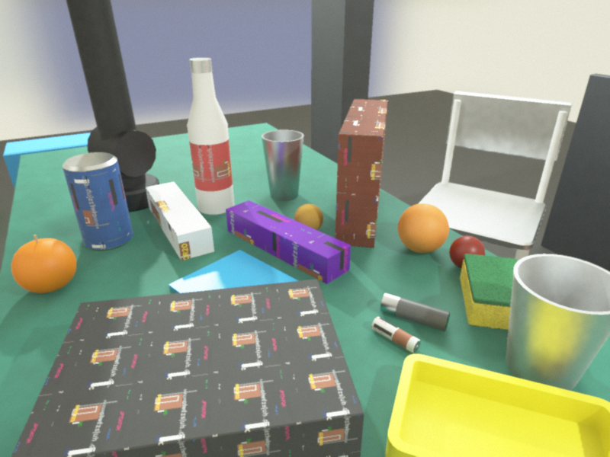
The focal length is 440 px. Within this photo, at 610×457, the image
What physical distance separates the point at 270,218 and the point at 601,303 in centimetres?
38.7

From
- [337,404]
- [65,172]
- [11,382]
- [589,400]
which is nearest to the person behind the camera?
[337,404]

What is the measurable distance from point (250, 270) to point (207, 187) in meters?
0.195

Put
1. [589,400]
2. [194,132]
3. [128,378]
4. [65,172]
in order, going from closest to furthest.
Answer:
[128,378] → [589,400] → [65,172] → [194,132]

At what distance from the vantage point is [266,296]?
1.323ft

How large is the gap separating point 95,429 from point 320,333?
17.2 cm

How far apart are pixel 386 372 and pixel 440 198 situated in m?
1.489

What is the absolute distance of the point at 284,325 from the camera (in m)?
0.368

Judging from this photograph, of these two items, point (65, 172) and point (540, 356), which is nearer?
point (540, 356)

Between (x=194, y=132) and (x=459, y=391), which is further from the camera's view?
(x=194, y=132)

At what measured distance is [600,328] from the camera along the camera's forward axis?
338 mm

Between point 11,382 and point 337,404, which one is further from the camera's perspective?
point 11,382

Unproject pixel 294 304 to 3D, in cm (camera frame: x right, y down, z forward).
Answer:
(-0.9, 6.8, 39.3)

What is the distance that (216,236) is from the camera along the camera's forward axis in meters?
0.639

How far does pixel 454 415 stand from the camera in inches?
14.26

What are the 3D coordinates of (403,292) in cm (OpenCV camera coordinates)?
(11.7, 7.5, 51.8)

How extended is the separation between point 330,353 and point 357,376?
81 millimetres

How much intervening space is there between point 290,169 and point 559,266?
0.428 m

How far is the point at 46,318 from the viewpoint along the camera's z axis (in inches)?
18.79

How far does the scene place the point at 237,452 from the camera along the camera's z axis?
0.940 feet

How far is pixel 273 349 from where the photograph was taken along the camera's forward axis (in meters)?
0.342

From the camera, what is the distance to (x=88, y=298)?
0.510 metres

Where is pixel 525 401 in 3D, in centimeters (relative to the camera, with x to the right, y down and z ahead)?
(18.3, 14.4, 36.4)
